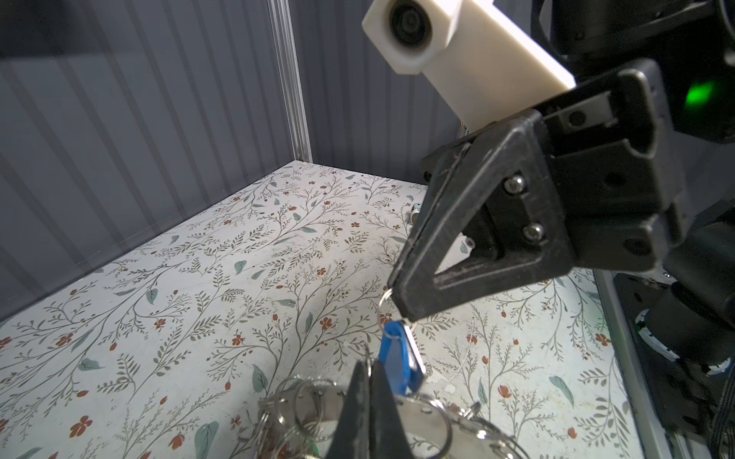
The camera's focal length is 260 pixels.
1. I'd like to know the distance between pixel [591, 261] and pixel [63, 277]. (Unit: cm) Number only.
65.3
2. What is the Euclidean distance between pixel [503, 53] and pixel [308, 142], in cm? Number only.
74.7
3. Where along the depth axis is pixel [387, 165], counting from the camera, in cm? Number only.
70.3
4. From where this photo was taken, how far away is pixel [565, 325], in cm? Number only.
31.6
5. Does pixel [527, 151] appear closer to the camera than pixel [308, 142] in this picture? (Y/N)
Y
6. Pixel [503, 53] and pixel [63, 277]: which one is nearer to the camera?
pixel [503, 53]
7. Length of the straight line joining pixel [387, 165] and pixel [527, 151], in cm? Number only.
61.7
